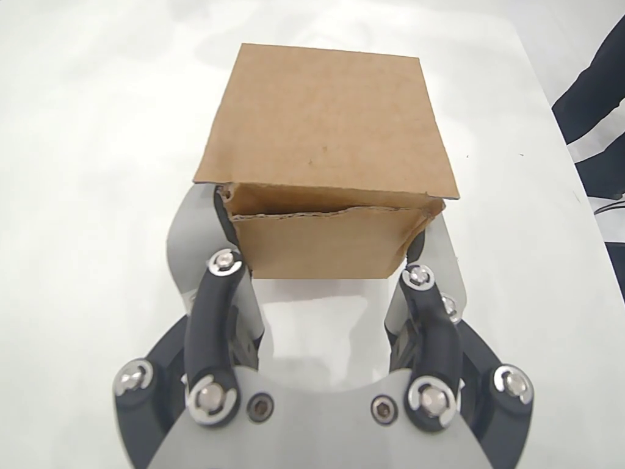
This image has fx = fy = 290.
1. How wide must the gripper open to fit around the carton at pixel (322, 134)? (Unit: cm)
approx. 8.1 cm
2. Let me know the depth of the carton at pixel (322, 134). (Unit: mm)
approx. 100 mm
